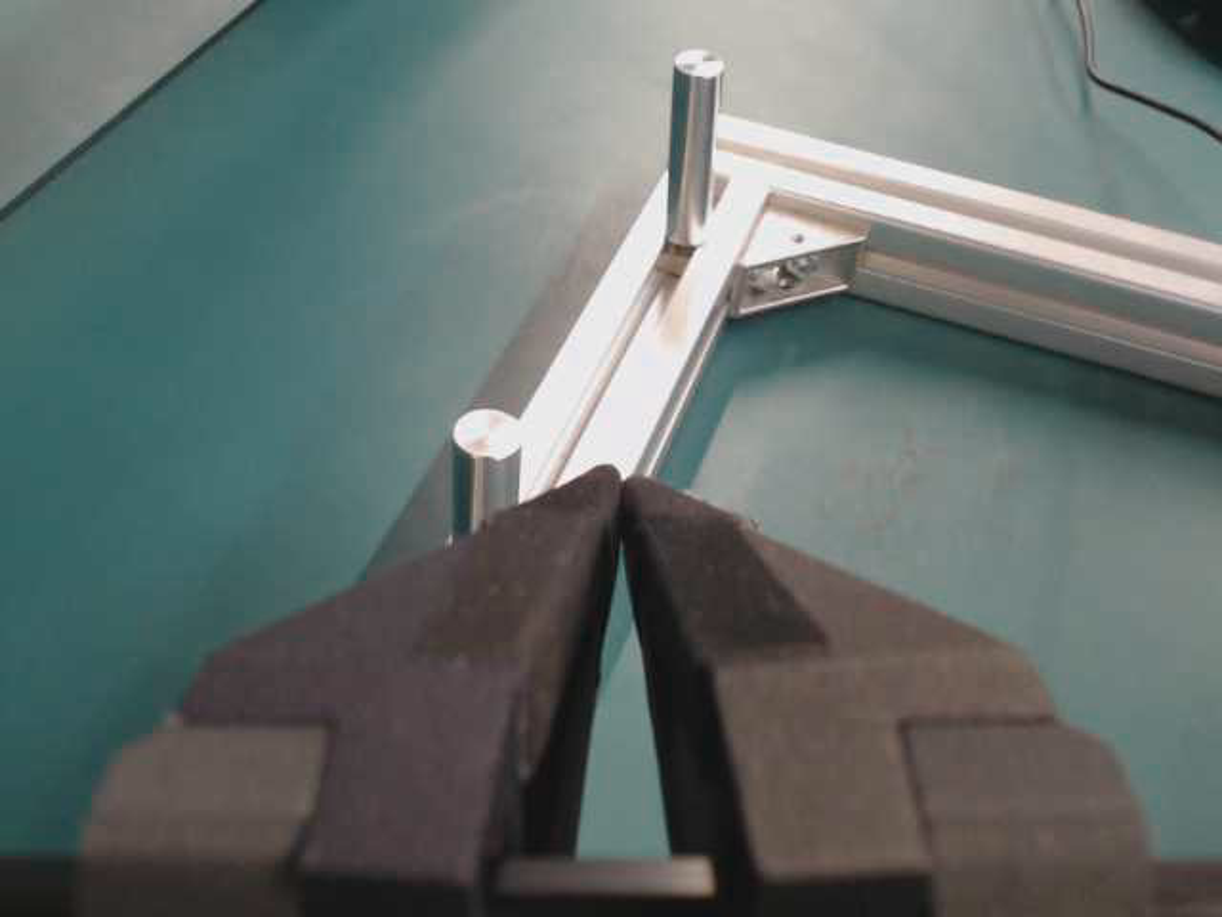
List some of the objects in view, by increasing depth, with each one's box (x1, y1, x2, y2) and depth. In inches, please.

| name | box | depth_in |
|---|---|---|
| silver metal cylinder | [453, 409, 521, 539] | 8.1 |
| silver metal cylinder | [666, 50, 724, 248] | 12.2 |
| aluminum extrusion frame | [519, 117, 1222, 501] | 14.4 |

